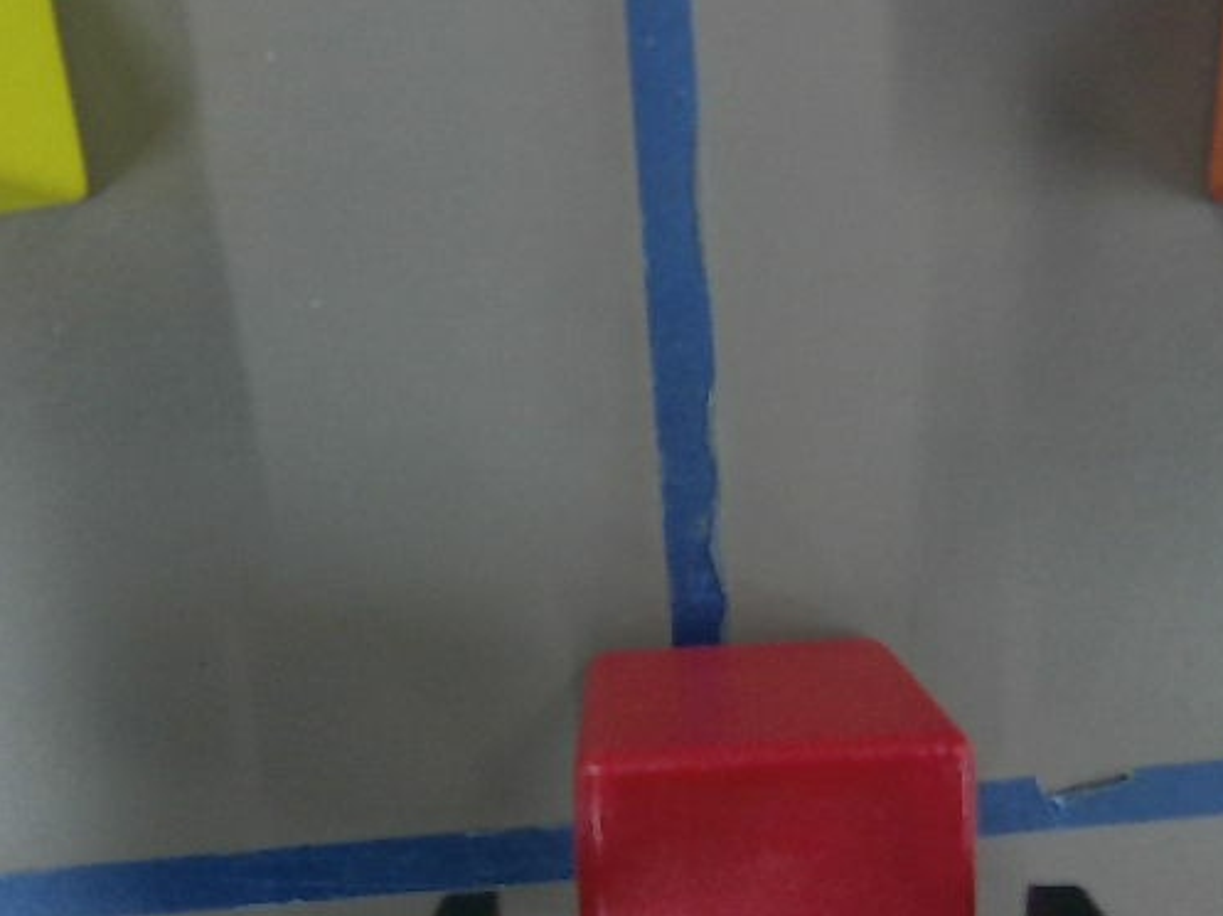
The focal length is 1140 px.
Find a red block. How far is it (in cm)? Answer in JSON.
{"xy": [773, 826], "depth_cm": 14.0}
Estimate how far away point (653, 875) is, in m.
0.140
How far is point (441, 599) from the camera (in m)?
0.183
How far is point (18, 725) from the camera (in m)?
0.184
